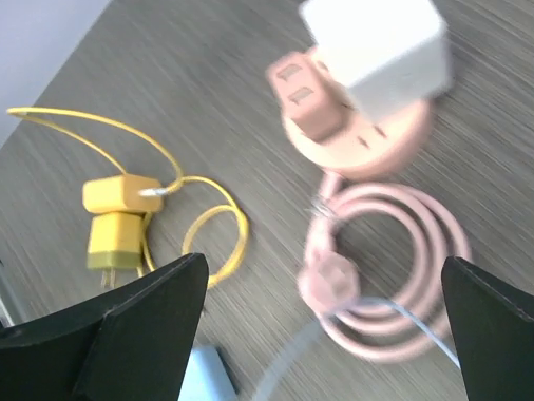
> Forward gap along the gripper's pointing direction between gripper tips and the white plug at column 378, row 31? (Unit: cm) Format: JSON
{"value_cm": 12.4}
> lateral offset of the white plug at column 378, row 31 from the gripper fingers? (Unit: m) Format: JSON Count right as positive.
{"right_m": 0.027}
